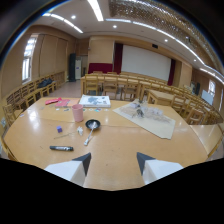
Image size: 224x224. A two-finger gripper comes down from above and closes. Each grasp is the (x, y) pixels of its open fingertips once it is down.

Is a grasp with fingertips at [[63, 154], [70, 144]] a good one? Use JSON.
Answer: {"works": true}

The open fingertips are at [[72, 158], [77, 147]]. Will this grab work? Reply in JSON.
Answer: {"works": false, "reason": "misses"}

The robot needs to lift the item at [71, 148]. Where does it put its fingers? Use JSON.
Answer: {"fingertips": [[59, 153], [61, 144]]}

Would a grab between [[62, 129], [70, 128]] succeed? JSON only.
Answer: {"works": false, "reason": "finger_hits_object"}

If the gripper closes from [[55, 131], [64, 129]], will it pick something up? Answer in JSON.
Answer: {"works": true}

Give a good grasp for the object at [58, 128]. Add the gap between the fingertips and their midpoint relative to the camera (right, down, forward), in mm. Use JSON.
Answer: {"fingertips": [[56, 131], [63, 128]], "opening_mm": 52, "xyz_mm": [-320, 106, 461]}

